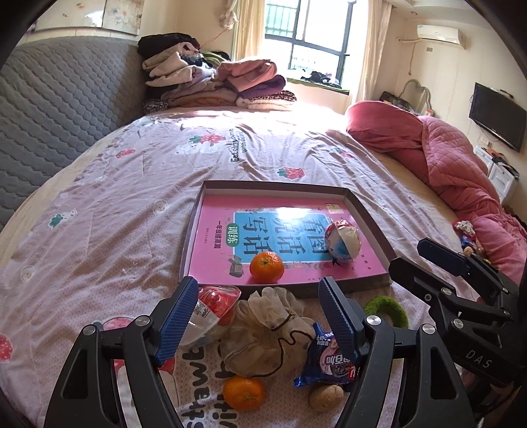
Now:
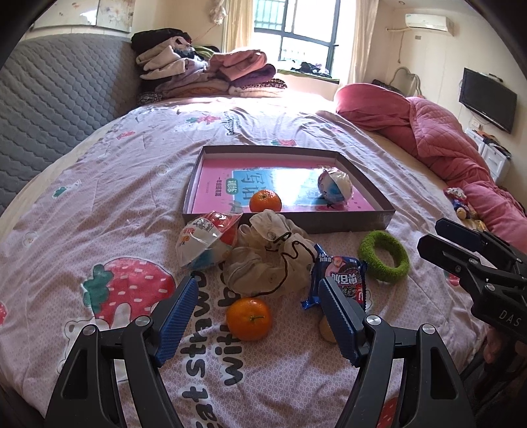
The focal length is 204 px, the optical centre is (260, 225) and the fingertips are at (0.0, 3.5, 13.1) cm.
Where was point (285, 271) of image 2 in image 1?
[280, 358]
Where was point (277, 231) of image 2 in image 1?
[275, 319]
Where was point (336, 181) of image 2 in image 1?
[344, 239]
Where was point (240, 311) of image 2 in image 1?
[236, 391]
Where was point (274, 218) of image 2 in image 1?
[273, 301]
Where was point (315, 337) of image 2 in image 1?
[304, 406]
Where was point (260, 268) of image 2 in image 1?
[257, 352]
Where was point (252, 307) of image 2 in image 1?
[247, 388]
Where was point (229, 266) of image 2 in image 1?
[226, 343]
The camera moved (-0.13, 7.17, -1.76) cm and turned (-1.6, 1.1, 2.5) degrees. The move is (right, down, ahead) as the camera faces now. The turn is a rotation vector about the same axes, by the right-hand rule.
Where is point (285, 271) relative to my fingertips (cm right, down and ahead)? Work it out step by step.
In image 1: (280, 358)
Lens distortion: too large to triangulate
Depth ~ 16.9 cm
Right of the camera = (x - centre x) * depth / focal length = (285 - 260) * 16.9 / 204 = 2.1 cm
Down from the camera = (y - centre y) * depth / focal length = (271 - 225) * 16.9 / 204 = 3.8 cm
From the fingertips = (right, down, depth) - fingertips = (2.1, 3.8, 16.9) - (0.0, 3.5, 13.1) = (2.1, 0.3, 3.8) cm
Between the fingers? no
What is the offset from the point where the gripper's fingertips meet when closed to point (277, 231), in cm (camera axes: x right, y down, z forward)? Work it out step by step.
In image 1: (275, 319)
Lens distortion: too large to triangulate
Depth ~ 18.6 cm
Right of the camera = (x - centre x) * depth / focal length = (277 - 260) * 18.6 / 204 = 1.6 cm
Down from the camera = (y - centre y) * depth / focal length = (231 - 225) * 18.6 / 204 = 0.5 cm
From the fingertips = (right, down, depth) - fingertips = (1.6, 0.5, 18.6) - (0.0, 3.5, 13.1) = (1.6, -3.0, 5.5) cm
Between the fingers? no
